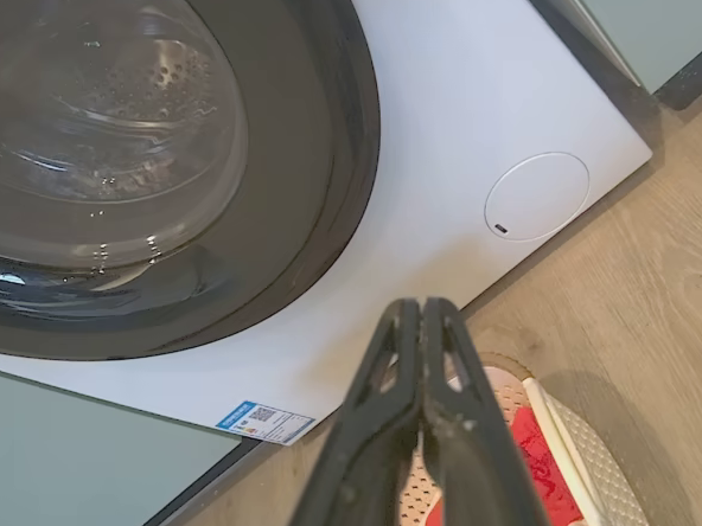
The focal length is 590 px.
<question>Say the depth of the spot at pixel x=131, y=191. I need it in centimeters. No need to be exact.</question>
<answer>The camera is 53 cm from the spot at pixel x=131, y=191.</answer>
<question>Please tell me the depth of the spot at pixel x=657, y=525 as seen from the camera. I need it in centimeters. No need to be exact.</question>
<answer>46 cm from the camera.</answer>
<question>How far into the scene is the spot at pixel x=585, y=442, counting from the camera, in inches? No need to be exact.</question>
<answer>Somewhere near 17 in.</answer>
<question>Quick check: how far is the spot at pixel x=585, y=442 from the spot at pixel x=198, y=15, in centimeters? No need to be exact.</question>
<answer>Around 42 cm, point to point.</answer>
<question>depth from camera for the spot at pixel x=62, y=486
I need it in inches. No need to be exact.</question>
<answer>It's about 33 in away.</answer>
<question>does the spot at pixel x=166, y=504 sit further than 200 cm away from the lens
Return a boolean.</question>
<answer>false</answer>
